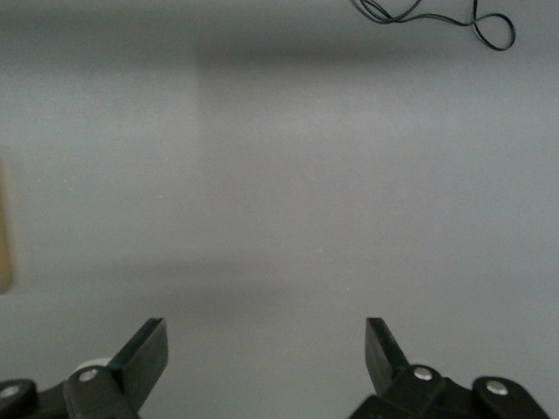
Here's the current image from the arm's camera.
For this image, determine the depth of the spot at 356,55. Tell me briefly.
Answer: Along the camera's viewing axis, the spot at 356,55 is 21.6 in out.
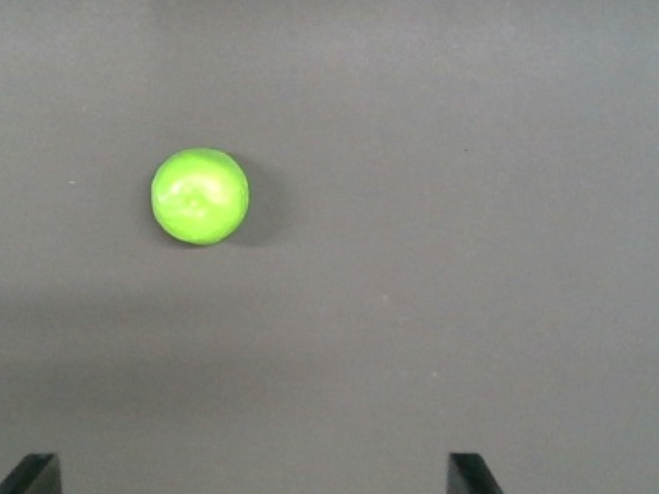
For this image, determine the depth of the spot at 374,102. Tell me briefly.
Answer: Along the camera's viewing axis, the spot at 374,102 is 21.9 in out.
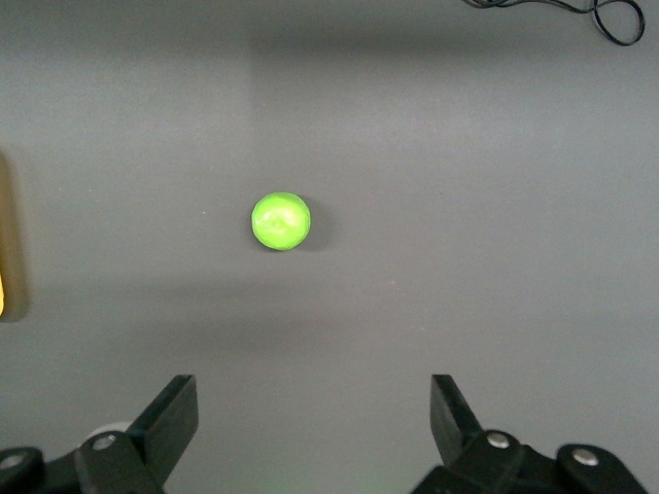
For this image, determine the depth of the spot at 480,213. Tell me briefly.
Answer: Along the camera's viewing axis, the spot at 480,213 is 22.4 in out.
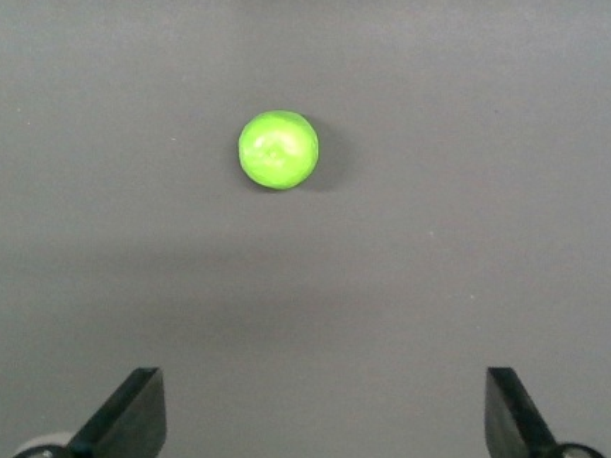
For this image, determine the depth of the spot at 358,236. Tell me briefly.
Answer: Along the camera's viewing axis, the spot at 358,236 is 23.4 in out.
